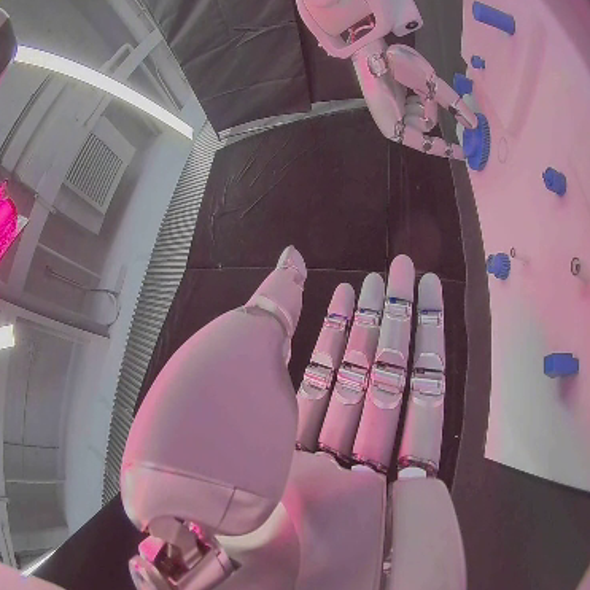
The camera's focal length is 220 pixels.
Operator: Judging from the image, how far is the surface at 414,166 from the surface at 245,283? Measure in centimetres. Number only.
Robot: 82.3
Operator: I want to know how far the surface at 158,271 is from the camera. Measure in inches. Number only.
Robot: 46.1
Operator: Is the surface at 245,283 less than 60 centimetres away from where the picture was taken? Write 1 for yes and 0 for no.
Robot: 0
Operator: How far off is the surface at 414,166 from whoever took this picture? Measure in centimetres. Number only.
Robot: 79.1
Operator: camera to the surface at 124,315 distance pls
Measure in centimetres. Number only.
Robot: 116.6
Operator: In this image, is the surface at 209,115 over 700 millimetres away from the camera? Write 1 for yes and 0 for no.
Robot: 1
